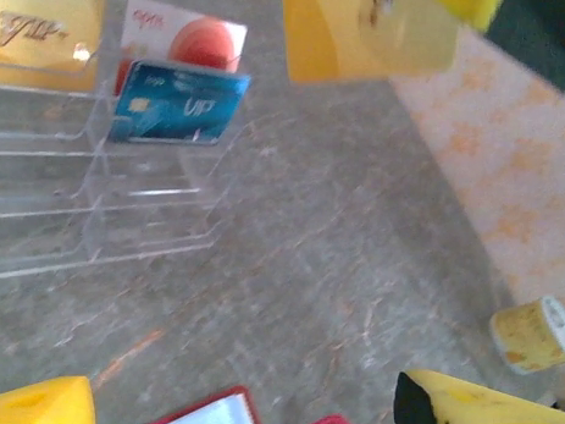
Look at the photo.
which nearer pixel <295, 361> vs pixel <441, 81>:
pixel <295, 361>
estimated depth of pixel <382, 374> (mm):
415
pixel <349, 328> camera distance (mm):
417
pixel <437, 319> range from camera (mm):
516
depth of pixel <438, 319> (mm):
518
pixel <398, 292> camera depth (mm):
492
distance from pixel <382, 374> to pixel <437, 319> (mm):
129
